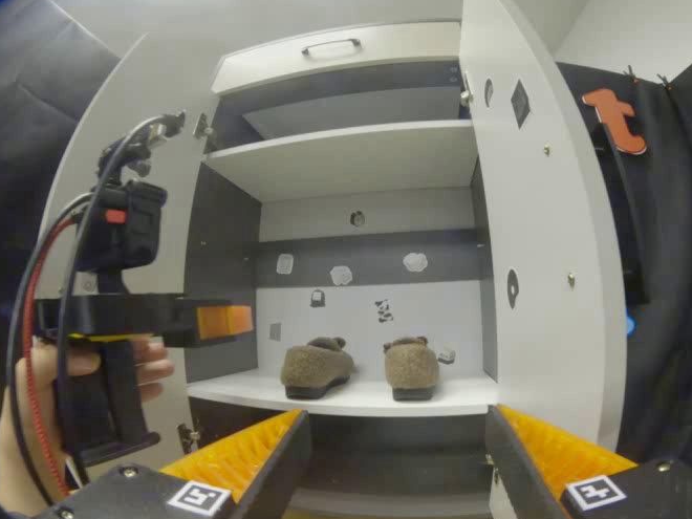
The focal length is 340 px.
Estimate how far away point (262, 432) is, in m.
0.116
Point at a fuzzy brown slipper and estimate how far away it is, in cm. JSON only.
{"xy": [409, 359], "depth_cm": 43.8}
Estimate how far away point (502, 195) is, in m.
0.340
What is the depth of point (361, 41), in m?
0.501
